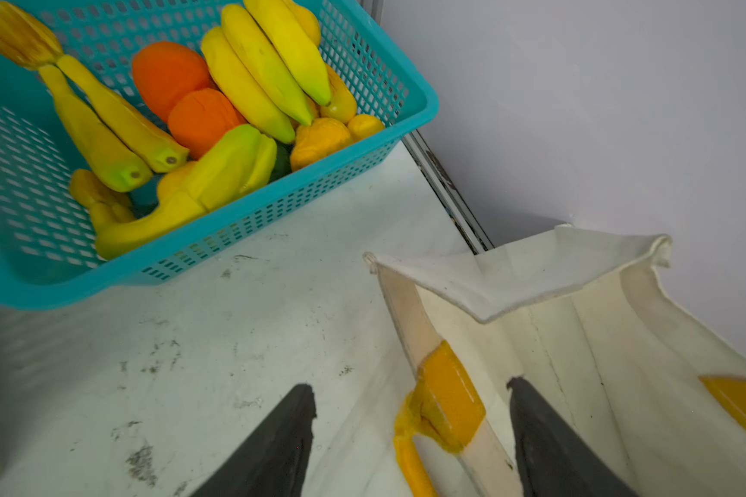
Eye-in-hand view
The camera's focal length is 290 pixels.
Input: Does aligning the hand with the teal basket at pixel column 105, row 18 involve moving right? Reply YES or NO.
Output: NO
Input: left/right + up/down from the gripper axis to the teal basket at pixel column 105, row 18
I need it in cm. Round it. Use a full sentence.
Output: To line the gripper up with the teal basket at pixel column 105, row 18 in its own frame, it should move 28 cm left and 13 cm up.
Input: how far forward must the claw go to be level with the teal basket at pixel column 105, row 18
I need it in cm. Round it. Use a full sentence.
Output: Along the tool axis, the teal basket at pixel column 105, row 18 sits beyond the tool tip by 26 cm.
